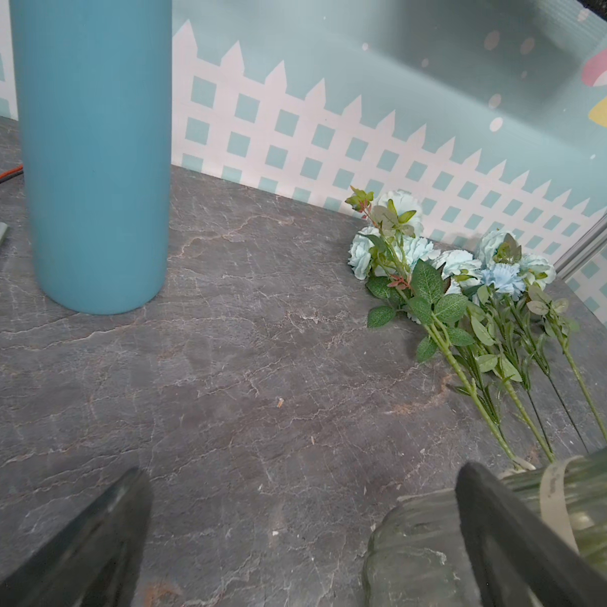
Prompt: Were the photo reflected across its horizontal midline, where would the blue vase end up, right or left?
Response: Left

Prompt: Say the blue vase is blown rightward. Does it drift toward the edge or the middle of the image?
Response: The middle

